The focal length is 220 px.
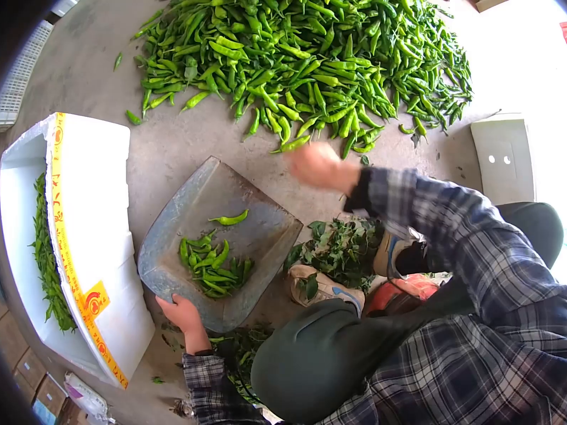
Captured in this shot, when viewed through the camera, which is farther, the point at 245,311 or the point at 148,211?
the point at 148,211

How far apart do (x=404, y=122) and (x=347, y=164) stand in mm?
333

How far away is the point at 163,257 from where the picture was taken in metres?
0.50

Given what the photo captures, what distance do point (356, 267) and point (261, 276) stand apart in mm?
250

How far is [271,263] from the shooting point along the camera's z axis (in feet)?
1.62

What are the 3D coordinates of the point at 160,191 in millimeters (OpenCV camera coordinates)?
(-310, -55, 485)

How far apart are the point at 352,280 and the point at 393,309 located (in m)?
0.14

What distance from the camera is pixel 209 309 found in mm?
489

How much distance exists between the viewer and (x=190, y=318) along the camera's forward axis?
37.0 cm

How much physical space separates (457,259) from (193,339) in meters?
0.46

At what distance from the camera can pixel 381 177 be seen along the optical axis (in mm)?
290

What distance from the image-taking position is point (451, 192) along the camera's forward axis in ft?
0.72

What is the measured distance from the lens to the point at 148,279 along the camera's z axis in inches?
16.16

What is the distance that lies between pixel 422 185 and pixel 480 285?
6.20 inches

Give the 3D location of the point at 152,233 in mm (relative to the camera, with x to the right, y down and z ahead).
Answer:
(-288, 42, 413)

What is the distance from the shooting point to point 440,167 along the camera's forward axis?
1.753 ft

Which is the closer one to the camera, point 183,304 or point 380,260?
point 183,304

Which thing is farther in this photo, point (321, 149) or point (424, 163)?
point (424, 163)

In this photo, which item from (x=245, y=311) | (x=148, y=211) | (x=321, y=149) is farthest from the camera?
(x=148, y=211)

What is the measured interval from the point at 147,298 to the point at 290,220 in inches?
19.56

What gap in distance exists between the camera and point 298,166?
0.38 meters

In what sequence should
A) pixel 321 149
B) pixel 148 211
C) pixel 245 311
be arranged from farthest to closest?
pixel 148 211 > pixel 245 311 > pixel 321 149

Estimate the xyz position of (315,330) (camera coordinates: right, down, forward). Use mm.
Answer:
(31, 122, 199)
